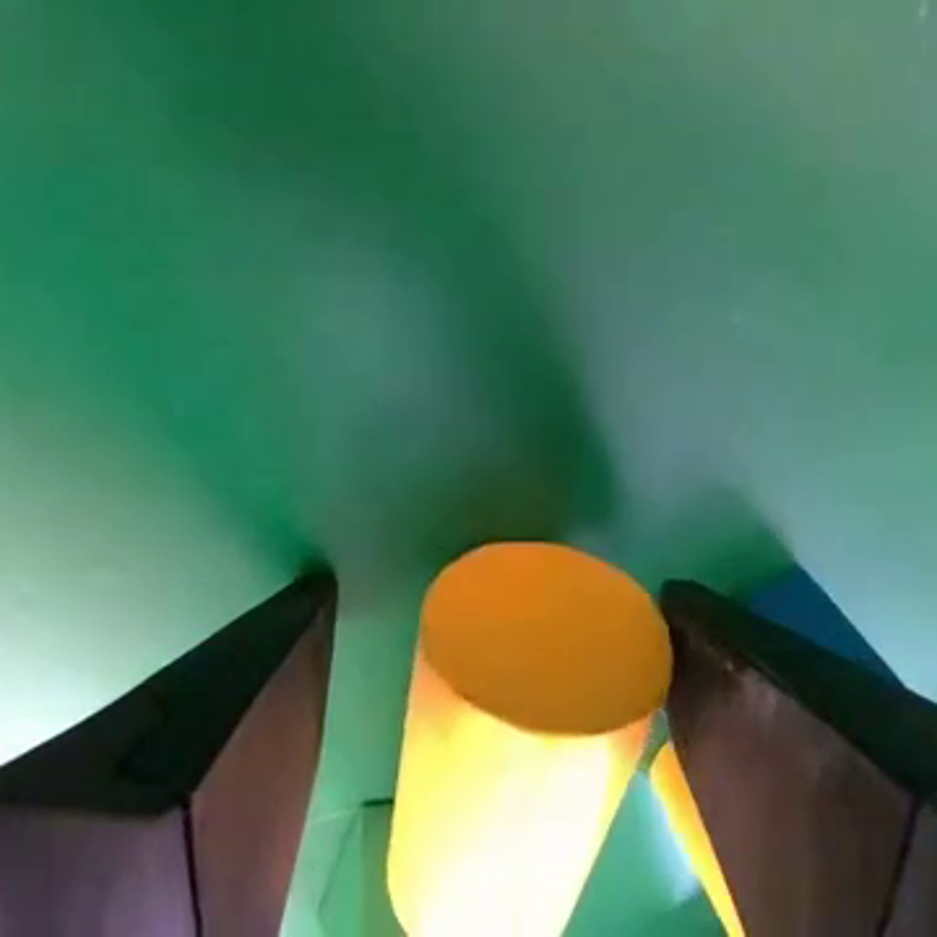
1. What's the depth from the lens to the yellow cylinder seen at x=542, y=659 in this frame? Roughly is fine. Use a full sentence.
From the viewpoint of this photo, the yellow cylinder seen at x=542, y=659 is 0.09 m away.
